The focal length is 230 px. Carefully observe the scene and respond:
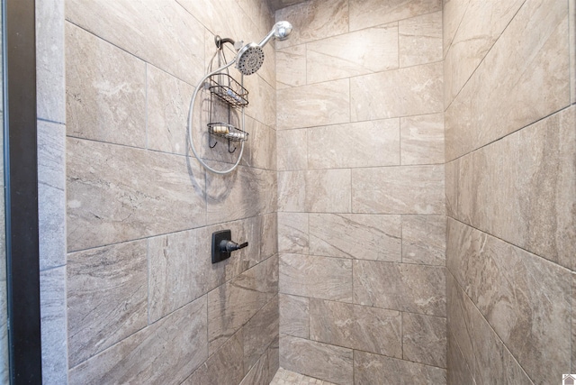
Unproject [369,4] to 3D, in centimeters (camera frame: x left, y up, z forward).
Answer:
(-52, 121, 150)

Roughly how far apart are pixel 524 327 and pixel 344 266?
1018 millimetres

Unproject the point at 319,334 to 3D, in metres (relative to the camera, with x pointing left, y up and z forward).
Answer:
(-0.21, -0.98, 1.61)

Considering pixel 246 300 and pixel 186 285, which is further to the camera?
pixel 246 300

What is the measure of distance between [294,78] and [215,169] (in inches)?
39.8

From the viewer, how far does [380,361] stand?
1.47 meters

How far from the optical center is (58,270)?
50 centimetres

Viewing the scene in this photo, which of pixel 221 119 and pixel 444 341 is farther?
pixel 444 341

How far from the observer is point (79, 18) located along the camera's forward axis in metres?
0.59

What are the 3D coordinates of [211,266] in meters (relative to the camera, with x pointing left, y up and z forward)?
(0.35, -0.34, 1.06)

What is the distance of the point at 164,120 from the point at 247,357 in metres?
1.32

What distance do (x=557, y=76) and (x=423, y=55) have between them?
3.74 ft

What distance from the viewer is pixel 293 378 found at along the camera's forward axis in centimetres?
162

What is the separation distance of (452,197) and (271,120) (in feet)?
3.91

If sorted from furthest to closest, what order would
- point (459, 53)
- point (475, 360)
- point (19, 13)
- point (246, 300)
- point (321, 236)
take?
point (321, 236)
point (246, 300)
point (459, 53)
point (475, 360)
point (19, 13)

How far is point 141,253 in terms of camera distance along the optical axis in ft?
2.48

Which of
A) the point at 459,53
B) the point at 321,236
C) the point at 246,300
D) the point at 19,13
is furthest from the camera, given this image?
the point at 321,236

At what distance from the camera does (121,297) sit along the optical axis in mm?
694

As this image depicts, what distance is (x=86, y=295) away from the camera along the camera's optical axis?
61 centimetres

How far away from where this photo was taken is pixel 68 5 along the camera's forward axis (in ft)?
1.89

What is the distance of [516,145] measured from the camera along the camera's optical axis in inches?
24.1

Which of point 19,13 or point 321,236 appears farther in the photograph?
point 321,236

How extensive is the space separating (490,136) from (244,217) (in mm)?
1117
